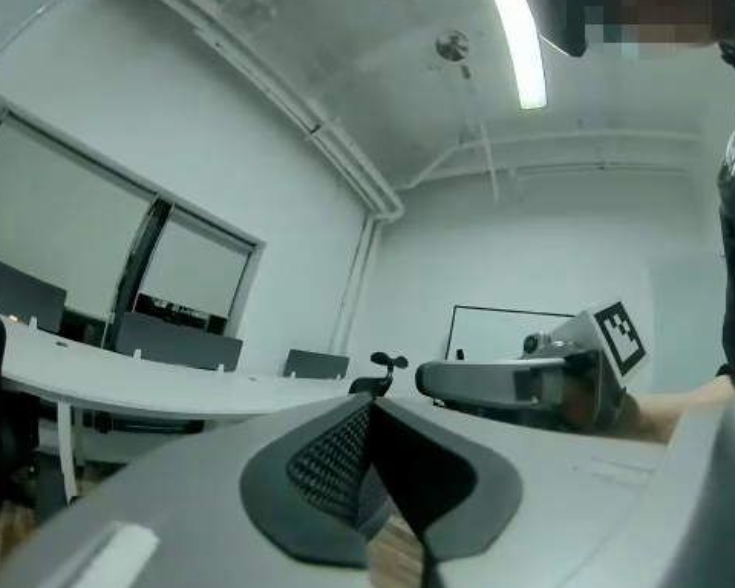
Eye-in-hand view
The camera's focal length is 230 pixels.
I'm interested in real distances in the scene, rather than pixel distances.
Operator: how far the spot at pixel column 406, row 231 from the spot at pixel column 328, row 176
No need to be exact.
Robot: Best guess: 4 feet.
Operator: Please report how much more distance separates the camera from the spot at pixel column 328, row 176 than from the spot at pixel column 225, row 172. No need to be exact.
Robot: Roughly 3 feet.
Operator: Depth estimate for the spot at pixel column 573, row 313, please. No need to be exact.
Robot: The spot at pixel column 573, row 313 sits about 5 feet away.
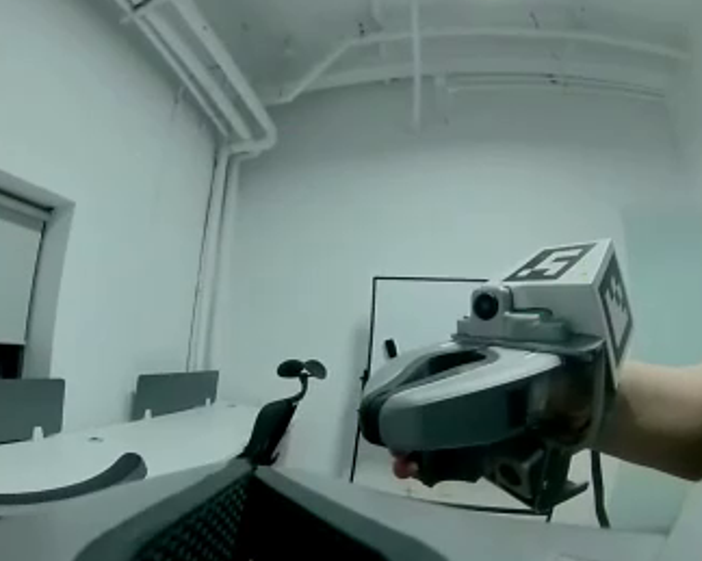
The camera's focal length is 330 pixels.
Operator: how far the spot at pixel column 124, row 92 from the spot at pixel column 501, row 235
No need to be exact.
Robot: Best guess: 8 feet.
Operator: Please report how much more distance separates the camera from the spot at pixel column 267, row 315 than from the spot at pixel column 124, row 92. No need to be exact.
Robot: Roughly 3 feet.
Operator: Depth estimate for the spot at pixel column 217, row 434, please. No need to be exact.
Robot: The spot at pixel column 217, row 434 sits about 5 feet away.
